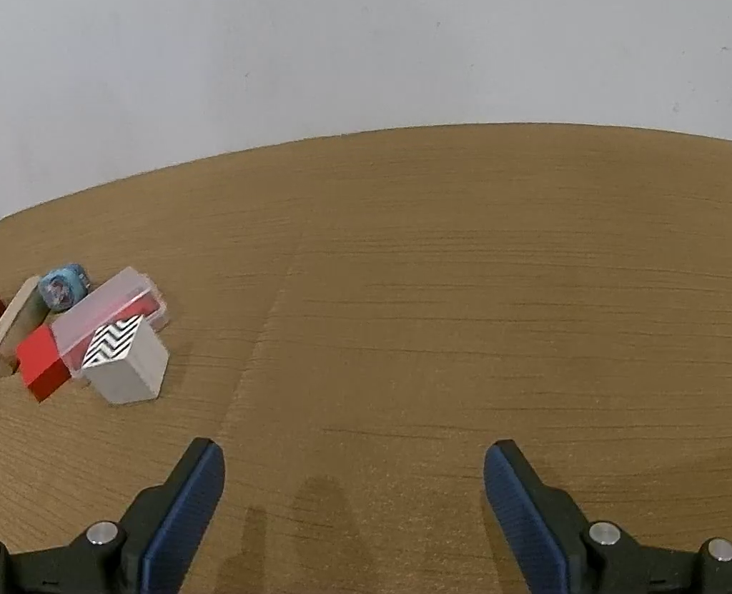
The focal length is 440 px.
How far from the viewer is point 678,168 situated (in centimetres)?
31.0

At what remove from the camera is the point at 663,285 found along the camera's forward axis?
0.677ft

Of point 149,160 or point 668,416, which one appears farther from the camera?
point 149,160

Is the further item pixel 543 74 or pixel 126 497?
pixel 543 74

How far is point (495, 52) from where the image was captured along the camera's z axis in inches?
14.44

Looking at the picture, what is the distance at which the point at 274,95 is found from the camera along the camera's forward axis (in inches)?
17.15

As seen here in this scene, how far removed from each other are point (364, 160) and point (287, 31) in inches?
6.42

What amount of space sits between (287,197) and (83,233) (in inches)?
9.94

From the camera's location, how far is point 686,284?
203 mm

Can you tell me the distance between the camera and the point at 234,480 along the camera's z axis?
0.538 ft

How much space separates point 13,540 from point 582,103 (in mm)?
564

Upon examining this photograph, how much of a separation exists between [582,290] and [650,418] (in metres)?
0.083

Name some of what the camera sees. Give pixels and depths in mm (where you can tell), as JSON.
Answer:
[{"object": "white stick", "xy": [12, 316], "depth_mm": 259}, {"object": "clear case", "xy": [111, 305]}, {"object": "desk", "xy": [504, 295], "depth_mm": 223}, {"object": "zigzag box", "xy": [125, 366], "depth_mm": 190}, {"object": "red block", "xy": [41, 363], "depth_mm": 221}, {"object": "blue roll", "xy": [64, 284], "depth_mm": 281}]

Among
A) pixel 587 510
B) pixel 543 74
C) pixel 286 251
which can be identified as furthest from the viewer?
pixel 543 74

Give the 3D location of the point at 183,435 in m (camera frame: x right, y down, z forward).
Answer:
(-0.085, 0.064, 0.185)

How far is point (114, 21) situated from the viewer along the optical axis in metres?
0.379

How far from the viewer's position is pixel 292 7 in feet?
1.195

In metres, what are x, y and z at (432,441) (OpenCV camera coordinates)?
(0.026, 0.057, 0.166)
